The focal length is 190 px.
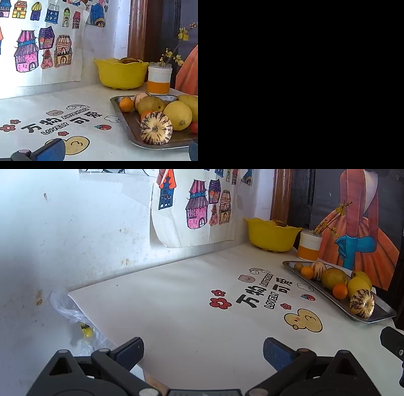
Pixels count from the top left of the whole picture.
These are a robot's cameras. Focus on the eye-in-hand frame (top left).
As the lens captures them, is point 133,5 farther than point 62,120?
Yes

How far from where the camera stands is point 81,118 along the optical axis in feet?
1.261

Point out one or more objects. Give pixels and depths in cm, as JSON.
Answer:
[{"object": "red cherry tomato", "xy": [197, 127], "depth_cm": 30.1}, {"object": "yellow bowl", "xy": [121, 73], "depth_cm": 62.2}, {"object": "striped melon", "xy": [156, 128], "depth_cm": 25.1}]

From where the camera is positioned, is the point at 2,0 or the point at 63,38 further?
the point at 63,38

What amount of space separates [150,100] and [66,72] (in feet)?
1.067

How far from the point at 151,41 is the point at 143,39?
8.4 centimetres

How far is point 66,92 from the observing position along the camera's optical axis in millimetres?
581

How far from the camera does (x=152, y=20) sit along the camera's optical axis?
2.650ft

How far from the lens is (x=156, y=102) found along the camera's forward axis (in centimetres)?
36.1

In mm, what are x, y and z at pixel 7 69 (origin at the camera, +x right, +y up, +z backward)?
(-227, 31, -435)

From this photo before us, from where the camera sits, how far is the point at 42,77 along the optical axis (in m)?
0.523

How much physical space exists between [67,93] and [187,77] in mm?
610

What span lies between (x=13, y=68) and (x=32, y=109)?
0.122 m

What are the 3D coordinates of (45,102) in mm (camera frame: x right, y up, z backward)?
(-137, -52, -472)

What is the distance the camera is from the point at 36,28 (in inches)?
19.20

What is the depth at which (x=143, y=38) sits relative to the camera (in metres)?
0.760

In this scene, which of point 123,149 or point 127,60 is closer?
point 123,149

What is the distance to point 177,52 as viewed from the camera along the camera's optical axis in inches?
34.97
